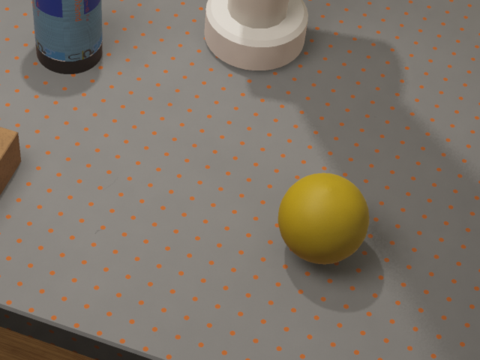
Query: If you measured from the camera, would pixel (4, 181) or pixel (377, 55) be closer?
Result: pixel (4, 181)
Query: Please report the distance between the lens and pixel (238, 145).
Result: 0.931 m
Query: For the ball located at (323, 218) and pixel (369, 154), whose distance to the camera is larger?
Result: pixel (369, 154)
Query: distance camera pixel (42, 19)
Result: 0.931 m
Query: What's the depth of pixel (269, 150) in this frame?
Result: 0.931 m
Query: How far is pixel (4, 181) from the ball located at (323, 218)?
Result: 0.248 m
